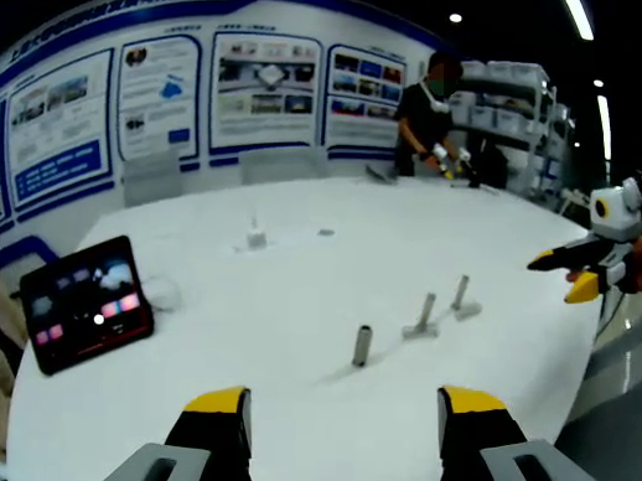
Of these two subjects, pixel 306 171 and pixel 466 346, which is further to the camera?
pixel 306 171

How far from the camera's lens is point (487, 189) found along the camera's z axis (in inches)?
59.64

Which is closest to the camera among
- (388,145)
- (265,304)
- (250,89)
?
(265,304)

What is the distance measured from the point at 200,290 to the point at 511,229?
0.97 m

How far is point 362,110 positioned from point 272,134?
952mm

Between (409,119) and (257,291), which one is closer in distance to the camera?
(257,291)

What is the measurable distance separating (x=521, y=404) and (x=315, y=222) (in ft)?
1.97

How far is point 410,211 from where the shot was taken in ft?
2.72

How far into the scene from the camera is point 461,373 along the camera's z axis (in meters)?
0.26

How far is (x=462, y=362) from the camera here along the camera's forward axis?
0.27 meters

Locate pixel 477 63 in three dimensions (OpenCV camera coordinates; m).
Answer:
(1.558, -1.913, 1.924)

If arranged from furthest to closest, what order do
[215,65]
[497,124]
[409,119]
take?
[497,124]
[215,65]
[409,119]

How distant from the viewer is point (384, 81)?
7.670 feet

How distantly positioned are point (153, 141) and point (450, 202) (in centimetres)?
204.8

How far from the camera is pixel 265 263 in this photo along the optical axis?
48.7cm

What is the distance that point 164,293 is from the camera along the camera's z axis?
385 millimetres

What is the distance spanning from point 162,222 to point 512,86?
2.82 meters

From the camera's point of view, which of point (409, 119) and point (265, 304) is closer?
point (265, 304)

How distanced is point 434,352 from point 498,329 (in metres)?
0.14

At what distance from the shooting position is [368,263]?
50.1cm

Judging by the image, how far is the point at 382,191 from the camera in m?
1.05

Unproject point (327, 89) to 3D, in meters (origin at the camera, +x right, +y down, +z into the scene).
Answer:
(0.039, -1.390, 2.141)

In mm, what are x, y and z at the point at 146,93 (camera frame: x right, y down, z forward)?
(-1332, -1151, 1447)
